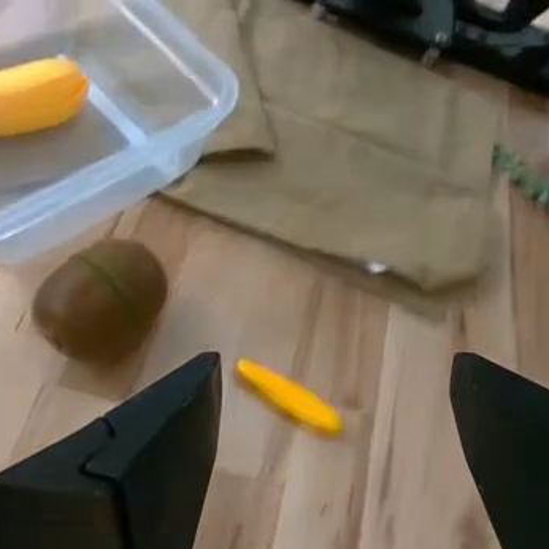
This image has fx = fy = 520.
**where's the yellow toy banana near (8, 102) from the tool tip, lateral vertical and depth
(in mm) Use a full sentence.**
My fingers reach the yellow toy banana near (8, 102) once I move 176 millimeters to the left, 57 millimeters up and 211 millimeters forward.

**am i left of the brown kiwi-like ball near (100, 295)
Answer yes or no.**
no

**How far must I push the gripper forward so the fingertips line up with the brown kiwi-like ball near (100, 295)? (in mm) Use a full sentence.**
The gripper's remaining advance to be level with the brown kiwi-like ball near (100, 295) is 127 millimeters.

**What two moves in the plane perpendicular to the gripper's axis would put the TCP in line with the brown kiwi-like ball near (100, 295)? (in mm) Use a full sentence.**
To line the gripper up with the brown kiwi-like ball near (100, 295) in its own frame, it should move 103 millimeters to the left and 29 millimeters down.

